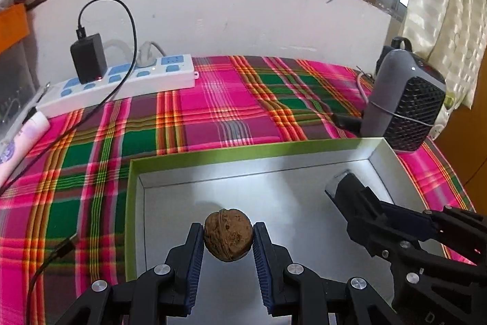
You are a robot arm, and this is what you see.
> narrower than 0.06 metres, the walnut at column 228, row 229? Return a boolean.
True
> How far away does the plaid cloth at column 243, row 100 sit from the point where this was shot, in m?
0.256 metres
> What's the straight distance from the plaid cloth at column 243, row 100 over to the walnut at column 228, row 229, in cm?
19.4 centimetres
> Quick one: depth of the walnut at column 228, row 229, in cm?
10.7 centimetres
